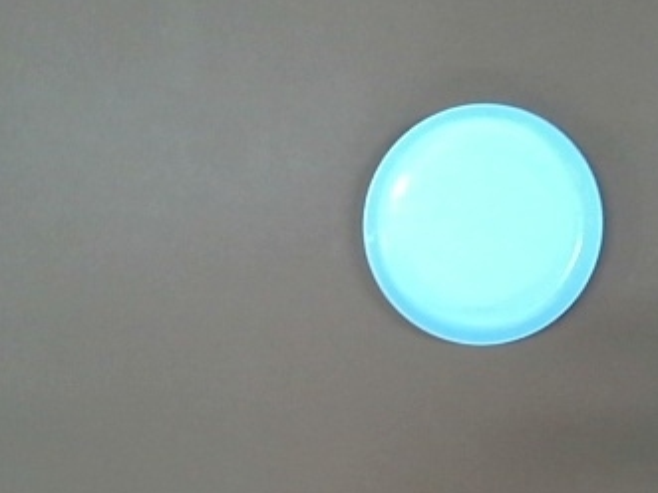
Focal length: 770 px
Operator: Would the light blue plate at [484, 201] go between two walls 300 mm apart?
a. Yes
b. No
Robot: a
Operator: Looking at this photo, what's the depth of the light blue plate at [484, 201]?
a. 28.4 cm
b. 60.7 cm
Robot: b
